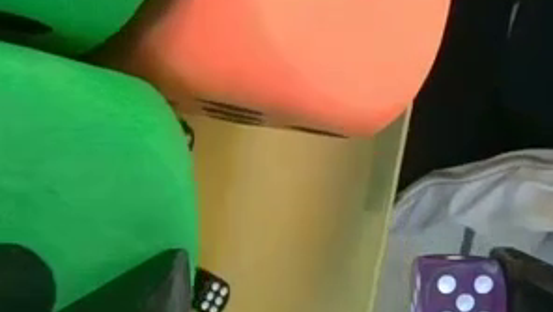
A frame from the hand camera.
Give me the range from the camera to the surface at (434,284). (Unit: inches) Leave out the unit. 3.7
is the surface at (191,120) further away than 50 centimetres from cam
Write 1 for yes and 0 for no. 0
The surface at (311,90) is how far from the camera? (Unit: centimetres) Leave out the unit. 13.0
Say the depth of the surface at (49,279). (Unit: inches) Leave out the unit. 3.8
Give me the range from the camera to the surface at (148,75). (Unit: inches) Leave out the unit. 4.9
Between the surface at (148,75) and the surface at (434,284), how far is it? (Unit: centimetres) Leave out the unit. 7.0
